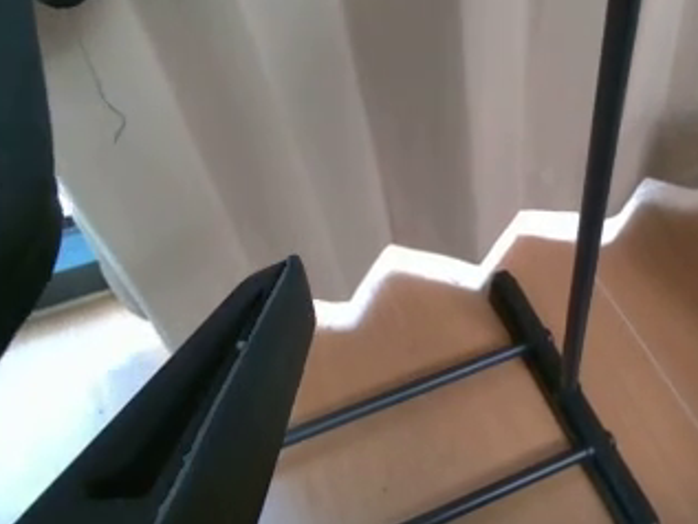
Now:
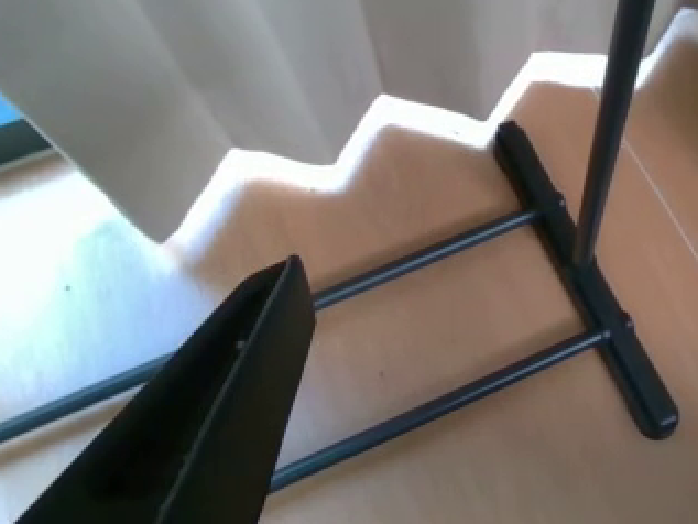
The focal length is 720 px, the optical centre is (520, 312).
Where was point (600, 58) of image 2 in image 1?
[579, 220]
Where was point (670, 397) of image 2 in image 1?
[650, 506]
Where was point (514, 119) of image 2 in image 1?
[505, 268]
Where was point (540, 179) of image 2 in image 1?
[530, 318]
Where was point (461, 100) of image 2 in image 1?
[459, 245]
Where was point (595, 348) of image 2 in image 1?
[581, 465]
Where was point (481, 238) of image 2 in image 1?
[477, 368]
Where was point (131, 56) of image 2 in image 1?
[192, 206]
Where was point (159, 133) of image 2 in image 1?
[204, 271]
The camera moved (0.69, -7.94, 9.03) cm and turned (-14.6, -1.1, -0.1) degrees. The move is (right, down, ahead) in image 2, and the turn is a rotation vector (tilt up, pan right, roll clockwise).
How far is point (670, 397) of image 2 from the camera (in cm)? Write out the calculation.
Match in image 1: (650, 506)
Lens distortion: small
Corrected for the turn = (650, 506) rotated by (14.6, 1.1, 0.1) degrees = (659, 319)
Disparity in y = 319 − 397 = -78 px
Pixels from centre = 319 − 312 = 7 px
Depth = (focal length × move down − pixels from centre × move ahead) ÷ disparity = (720 × (-7.94) − 7 × 9.03) ÷ (-78) = (-5716.8 − 63.21) ÷ (-78) = -5780.01 ÷ (-78) = 74.1 cm
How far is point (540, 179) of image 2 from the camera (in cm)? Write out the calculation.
Match in image 1: (530, 318)
Lens distortion: small
Corrected for the turn = (530, 318) rotated by (14.6, 1.1, 0.1) degrees = (545, 131)
Disparity in y = 131 − 179 = -48 px
Pixels from centre = 131 − 312 = -181 px
Depth = (focal length × move down − pixels from centre × move ahead) ÷ disparity = (720 × (-7.94) − (-181) × 9.03) ÷ (-48) = (-5716.8 − (-1634.43)) ÷ (-48) = -4082.37 ÷ (-48) = 85.0 cm
